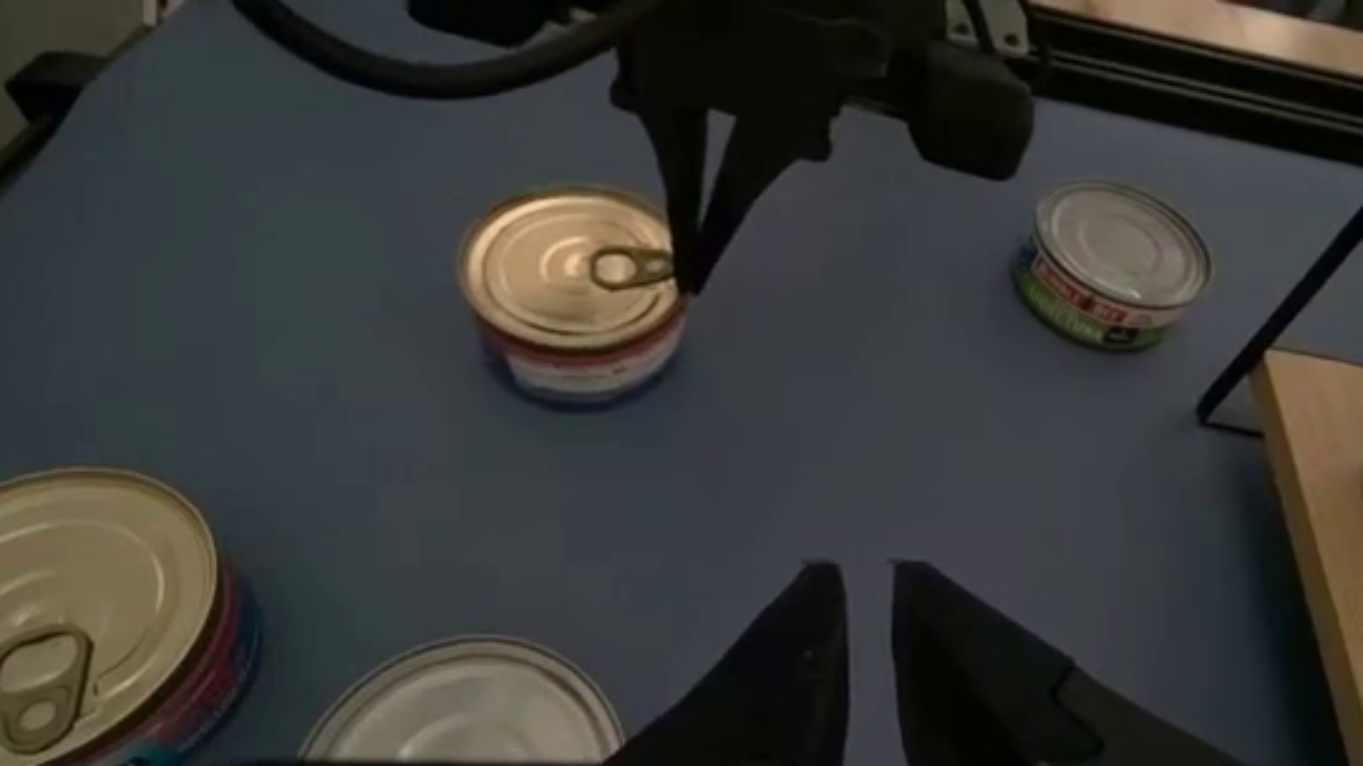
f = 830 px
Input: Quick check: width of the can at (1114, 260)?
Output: Approx. 7.5 centimeters.
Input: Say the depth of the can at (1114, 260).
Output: Approx. 37.0 centimeters.
